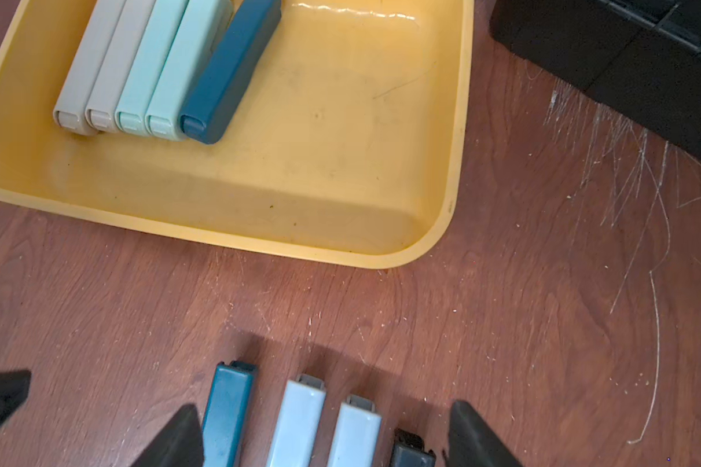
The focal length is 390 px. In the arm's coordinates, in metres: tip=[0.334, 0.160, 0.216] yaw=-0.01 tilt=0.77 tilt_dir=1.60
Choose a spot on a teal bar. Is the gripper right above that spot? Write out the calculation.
Teal bar: at (232, 386)
Spot straight below the gripper: (345, 367)
Offset right in the image ≈ -0.076 m
Offset up in the image ≈ -0.010 m
Image right, in the arm's axes = (cos(yaw), sin(yaw)) = (cos(-0.01), sin(-0.01)) = (1.000, -0.010)
Image up, in the arm's axes = (-sin(yaw), cos(yaw)) = (0.010, 1.000)
Move = offset right × image right + offset up × image up = -0.076 × (1.000, -0.010) + (-0.010) × (0.010, 1.000) = (-0.076, -0.009) m
Target = tip + move = (0.334, 0.160) + (-0.076, -0.009) = (0.258, 0.151) m
Length of the move = √((-0.076)² + (-0.009)²) = 0.077 m
Lined up (within 0.02 m)? 0.077 ≥ 0.02, so no
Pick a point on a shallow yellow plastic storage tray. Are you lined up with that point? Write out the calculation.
Shallow yellow plastic storage tray: at (329, 176)
Spot straight below the gripper: (345, 367)
Offset right in the image ≈ -0.012 m
Offset up in the image ≈ 0.141 m
Image right, in the arm's axes = (cos(yaw), sin(yaw)) = (cos(-0.01), sin(-0.01)) = (1.000, -0.010)
Image up, in the arm's axes = (-sin(yaw), cos(yaw)) = (0.010, 1.000)
Move = offset right × image right + offset up × image up = -0.012 × (1.000, -0.010) + 0.141 × (0.010, 1.000) = (-0.011, 0.141) m
Target = tip + move = (0.334, 0.160) + (-0.011, 0.141) = (0.323, 0.301) m
Length of the move = √((-0.011)² + 0.141²) = 0.141 m
Lined up (within 0.02 m)? 0.141 ≥ 0.02, so no
